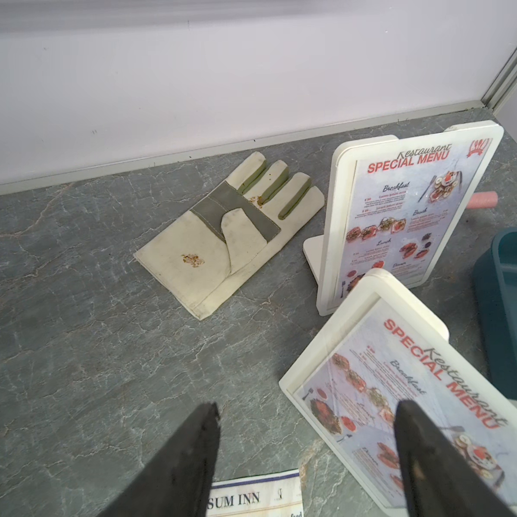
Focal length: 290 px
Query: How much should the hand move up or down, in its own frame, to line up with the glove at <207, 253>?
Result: down: 9.1 centimeters
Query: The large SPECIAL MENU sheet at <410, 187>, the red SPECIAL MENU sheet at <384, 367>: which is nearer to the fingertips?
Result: the red SPECIAL MENU sheet
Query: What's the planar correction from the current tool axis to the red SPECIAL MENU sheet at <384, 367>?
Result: right: 5.6 centimeters and down: 6.3 centimeters
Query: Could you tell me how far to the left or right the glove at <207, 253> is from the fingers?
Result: left: 12.8 centimeters
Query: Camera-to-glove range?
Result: ~39.9 centimeters
